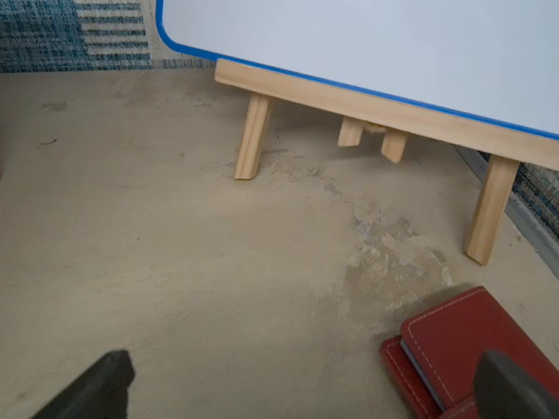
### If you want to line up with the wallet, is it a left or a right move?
Right.

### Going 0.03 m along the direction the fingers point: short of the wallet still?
Yes.

